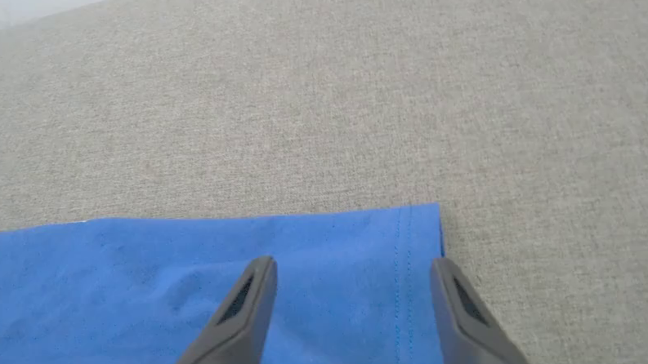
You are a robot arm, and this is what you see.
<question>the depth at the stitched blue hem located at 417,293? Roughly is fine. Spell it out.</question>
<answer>sixteen centimetres</answer>
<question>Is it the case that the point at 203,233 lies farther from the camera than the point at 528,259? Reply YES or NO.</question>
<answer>YES</answer>
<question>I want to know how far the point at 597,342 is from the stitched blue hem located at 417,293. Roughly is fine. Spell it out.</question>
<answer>eight centimetres</answer>
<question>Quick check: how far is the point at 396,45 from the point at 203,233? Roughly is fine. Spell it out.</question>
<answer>seventeen centimetres</answer>
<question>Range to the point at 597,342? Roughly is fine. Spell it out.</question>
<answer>fifteen centimetres</answer>
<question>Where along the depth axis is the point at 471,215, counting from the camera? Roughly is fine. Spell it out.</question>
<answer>nineteen centimetres</answer>
